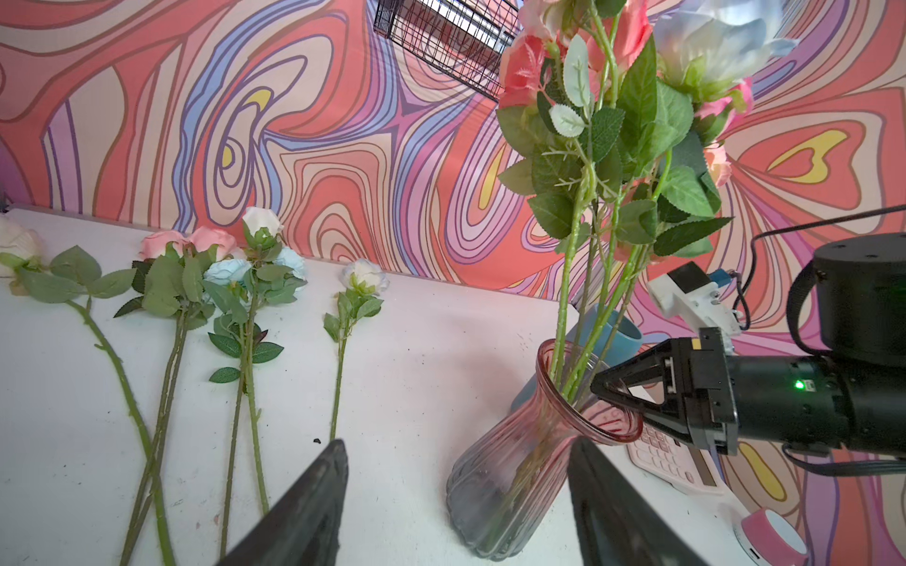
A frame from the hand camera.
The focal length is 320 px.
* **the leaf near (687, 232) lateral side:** right
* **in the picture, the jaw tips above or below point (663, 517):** above
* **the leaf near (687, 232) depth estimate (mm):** 258
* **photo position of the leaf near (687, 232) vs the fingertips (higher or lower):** higher
